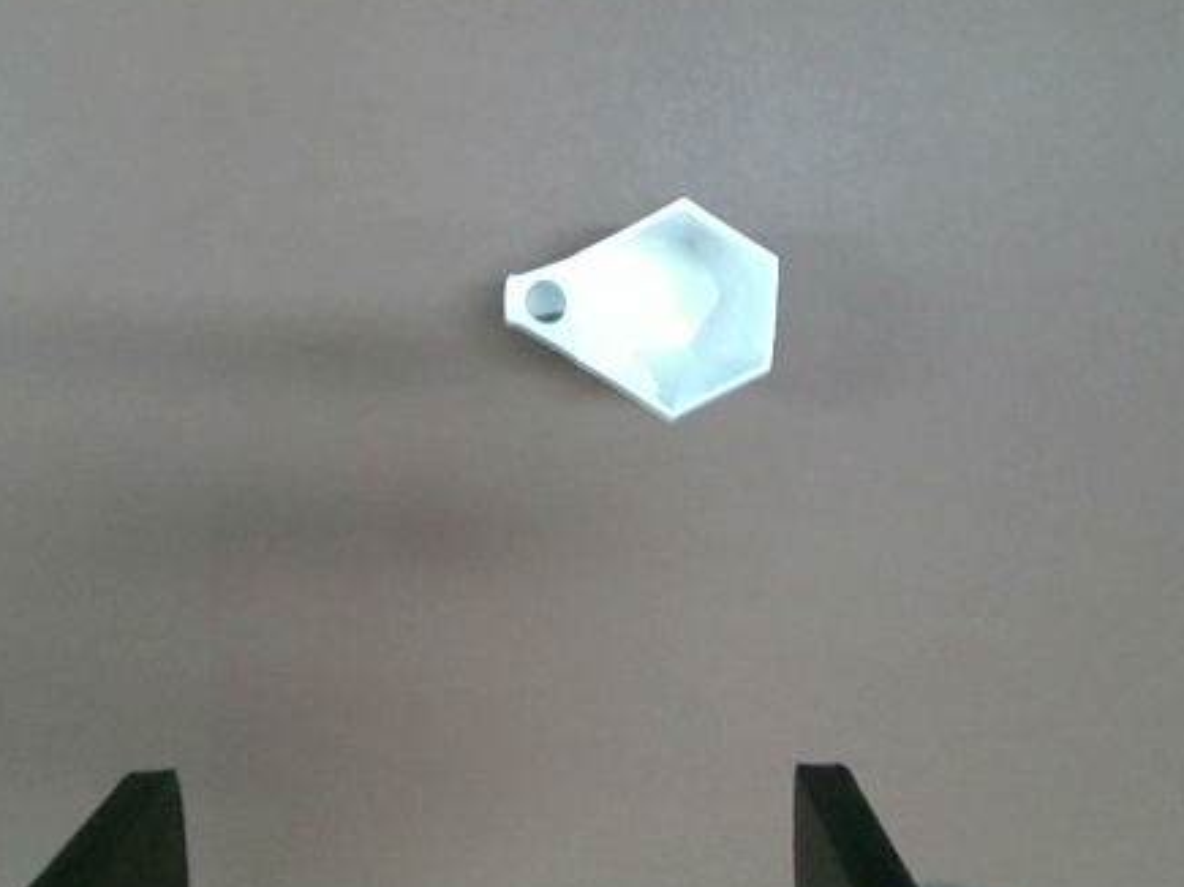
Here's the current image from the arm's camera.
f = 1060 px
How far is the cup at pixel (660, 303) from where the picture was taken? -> 0.496 meters
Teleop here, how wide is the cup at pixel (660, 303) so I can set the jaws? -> 0.102 meters
